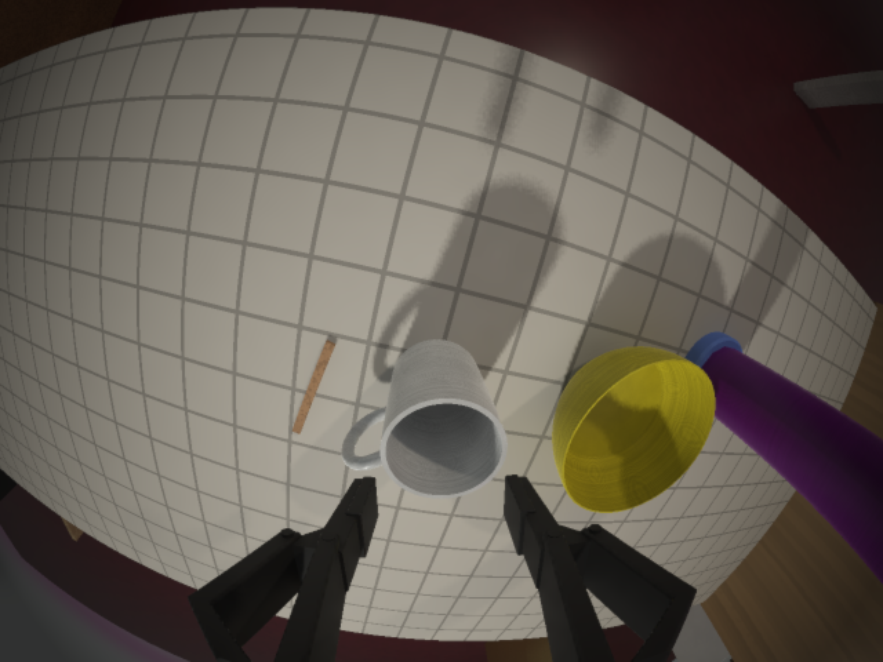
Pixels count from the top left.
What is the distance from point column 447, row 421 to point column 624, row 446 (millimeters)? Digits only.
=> 193
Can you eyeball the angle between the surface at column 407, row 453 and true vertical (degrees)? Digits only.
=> 1
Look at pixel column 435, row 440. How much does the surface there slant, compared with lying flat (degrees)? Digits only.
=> 89
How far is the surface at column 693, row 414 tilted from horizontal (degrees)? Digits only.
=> 81
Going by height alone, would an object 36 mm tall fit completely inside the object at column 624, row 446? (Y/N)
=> Y
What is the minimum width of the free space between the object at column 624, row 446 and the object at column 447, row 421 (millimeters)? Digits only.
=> 57
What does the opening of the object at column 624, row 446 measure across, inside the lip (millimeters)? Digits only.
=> 150
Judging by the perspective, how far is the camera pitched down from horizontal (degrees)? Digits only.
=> 71
